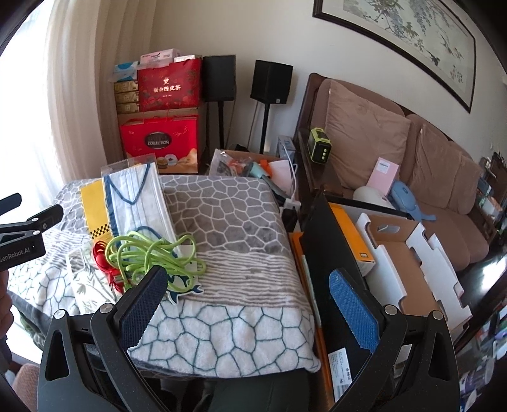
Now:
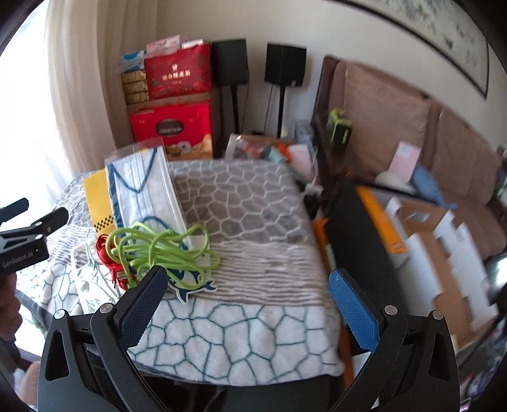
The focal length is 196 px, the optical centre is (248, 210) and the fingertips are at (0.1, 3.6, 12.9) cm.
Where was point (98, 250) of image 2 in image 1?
[95, 255]
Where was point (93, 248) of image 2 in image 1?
[87, 254]
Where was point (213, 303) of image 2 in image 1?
[200, 304]
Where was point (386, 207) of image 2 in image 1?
[357, 221]
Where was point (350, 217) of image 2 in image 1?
[323, 230]
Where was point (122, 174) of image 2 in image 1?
[118, 186]
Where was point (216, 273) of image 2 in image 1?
[202, 278]
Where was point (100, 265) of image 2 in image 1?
[96, 269]
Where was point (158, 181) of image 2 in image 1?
[151, 194]
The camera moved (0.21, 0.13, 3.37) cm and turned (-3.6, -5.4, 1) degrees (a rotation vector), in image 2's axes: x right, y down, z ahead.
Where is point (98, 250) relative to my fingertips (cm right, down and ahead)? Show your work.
Match in image 1: (95, 255)
Lens distortion: too large to triangulate
Depth by eye ≈ 19.9 cm
Right of the camera ≈ -19.8 cm
Down from the camera ≈ 5.2 cm
Offset = (right, down, depth) - fingertips = (-19.8, 5.2, 19.9) - (0.1, 3.6, 12.9) = (-19.9, 1.6, 7.0) cm
Would the fingertips close on that exact spot? no
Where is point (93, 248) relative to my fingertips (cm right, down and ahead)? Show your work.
Match in image 1: (87, 254)
Lens distortion: too large to triangulate
Depth by eye ≈ 22.6 cm
Right of the camera ≈ -23.8 cm
Down from the camera ≈ 5.8 cm
Offset = (right, down, depth) - fingertips = (-23.8, 5.8, 22.6) - (0.1, 3.6, 12.9) = (-23.9, 2.2, 9.7) cm
Would the fingertips close on that exact spot? no
